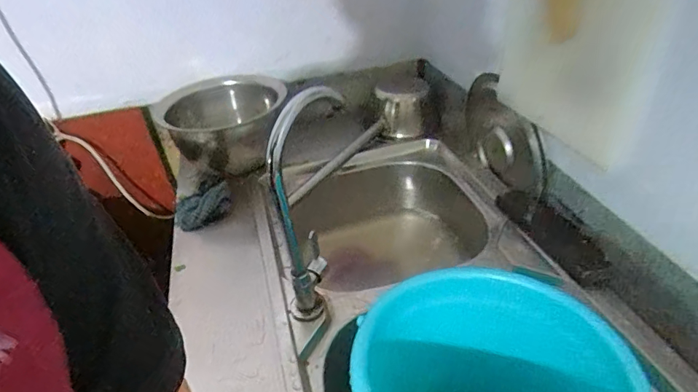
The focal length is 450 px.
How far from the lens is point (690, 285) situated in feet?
1.641

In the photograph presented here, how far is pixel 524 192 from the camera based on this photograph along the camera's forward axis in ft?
2.604

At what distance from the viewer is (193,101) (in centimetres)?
104.2

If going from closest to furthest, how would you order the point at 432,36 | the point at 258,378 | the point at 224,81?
the point at 258,378
the point at 432,36
the point at 224,81

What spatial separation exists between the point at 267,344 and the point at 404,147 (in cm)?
54.4

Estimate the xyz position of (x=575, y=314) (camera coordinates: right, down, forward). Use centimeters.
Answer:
(26.3, 13.8, 52.5)

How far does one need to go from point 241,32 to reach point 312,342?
90.4cm

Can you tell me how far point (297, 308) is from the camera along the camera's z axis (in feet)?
2.082

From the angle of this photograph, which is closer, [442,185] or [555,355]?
[555,355]

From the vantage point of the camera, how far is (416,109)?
100.5 centimetres

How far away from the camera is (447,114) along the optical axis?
0.997 metres

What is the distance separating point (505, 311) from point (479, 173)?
365 millimetres

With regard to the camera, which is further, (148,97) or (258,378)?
(148,97)

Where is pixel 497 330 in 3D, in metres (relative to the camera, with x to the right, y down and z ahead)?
(0.198, 0.179, 0.600)

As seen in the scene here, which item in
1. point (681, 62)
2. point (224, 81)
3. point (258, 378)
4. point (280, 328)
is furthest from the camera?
point (224, 81)

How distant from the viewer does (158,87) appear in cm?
103.6

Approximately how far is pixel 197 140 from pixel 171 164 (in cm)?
28.4

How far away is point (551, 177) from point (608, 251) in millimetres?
152

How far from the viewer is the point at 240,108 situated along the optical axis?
103.2cm

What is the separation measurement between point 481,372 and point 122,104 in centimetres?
92.9

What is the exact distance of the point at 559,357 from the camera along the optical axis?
55.8 centimetres

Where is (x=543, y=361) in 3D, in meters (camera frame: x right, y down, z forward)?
(0.249, 0.212, 0.576)

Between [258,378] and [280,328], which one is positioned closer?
[258,378]
